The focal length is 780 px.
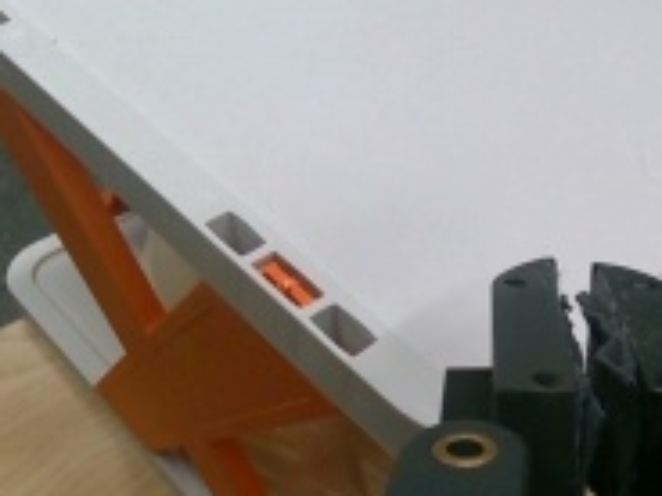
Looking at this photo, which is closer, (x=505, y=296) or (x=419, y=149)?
(x=505, y=296)

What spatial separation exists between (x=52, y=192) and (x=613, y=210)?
12.9cm

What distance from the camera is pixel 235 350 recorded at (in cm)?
15.9

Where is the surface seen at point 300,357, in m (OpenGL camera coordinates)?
(-0.004, -0.017, -0.123)

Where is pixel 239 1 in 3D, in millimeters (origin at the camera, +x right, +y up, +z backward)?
(-19, 55, -190)

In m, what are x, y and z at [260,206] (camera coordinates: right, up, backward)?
(-0.011, 0.007, -0.141)

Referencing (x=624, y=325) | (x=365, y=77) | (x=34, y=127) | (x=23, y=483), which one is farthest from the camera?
(x=23, y=483)

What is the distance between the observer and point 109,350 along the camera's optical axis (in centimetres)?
32.3

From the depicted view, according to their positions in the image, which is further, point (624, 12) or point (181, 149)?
point (624, 12)

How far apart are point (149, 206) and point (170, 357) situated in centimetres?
5.7

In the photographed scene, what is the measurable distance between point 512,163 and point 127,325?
11.0cm

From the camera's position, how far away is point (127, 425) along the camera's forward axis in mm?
293

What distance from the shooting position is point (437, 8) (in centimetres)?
18.8

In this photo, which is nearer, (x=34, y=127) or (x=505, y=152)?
(x=505, y=152)

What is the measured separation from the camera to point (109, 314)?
21.7 centimetres

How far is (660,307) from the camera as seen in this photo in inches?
3.44

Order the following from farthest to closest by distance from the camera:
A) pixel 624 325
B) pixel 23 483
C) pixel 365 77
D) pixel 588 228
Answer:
pixel 23 483
pixel 365 77
pixel 588 228
pixel 624 325

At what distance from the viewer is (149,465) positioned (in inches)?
11.68

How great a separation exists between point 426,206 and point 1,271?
4.074 ft

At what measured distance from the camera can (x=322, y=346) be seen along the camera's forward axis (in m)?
0.116

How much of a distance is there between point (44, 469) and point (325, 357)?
21.7cm

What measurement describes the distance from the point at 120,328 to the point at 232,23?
8.4 cm

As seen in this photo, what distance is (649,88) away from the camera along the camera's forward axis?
16.5 cm
